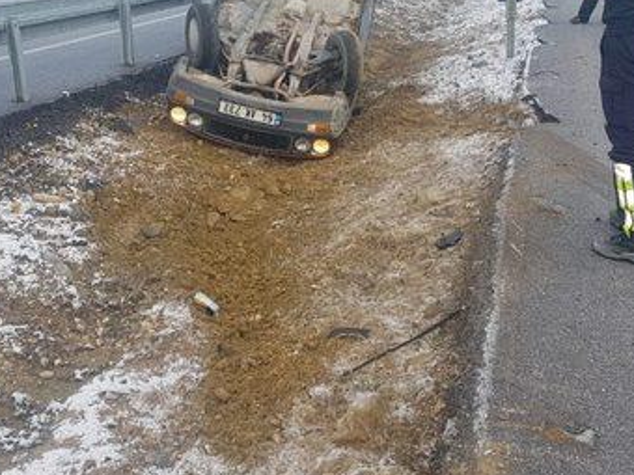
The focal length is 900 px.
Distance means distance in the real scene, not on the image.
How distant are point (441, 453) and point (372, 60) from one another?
364 inches

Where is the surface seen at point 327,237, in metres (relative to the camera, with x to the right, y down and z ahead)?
(0.07, 0.00, 6.14)

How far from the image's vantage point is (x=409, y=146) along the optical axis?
26.0 ft

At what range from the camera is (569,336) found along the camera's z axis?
4.11 m

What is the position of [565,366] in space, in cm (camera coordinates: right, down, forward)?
(102, 52, 387)

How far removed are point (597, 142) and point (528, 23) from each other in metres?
6.98

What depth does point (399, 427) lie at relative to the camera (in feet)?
12.0

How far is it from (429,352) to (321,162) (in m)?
3.91

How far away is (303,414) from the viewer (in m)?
3.95

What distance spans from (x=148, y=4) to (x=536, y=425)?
7493 millimetres

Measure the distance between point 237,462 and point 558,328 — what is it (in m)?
1.55

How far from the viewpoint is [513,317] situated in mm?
4244

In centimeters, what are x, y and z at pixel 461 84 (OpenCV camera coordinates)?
(155, -165, 968)

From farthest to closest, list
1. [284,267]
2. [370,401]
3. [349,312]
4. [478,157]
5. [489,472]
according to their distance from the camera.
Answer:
[478,157] > [284,267] > [349,312] > [370,401] > [489,472]

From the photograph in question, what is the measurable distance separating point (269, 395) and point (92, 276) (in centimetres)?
178

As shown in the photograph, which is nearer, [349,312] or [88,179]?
[349,312]

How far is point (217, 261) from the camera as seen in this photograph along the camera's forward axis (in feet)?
19.5

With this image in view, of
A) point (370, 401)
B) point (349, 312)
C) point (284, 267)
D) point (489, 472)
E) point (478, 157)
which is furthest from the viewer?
point (478, 157)

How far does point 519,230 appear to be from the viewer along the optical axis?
5239 millimetres

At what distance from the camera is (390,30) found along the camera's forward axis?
1454 centimetres

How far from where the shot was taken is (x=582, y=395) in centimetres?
366

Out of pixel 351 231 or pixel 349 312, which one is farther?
pixel 351 231

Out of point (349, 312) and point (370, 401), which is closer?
point (370, 401)
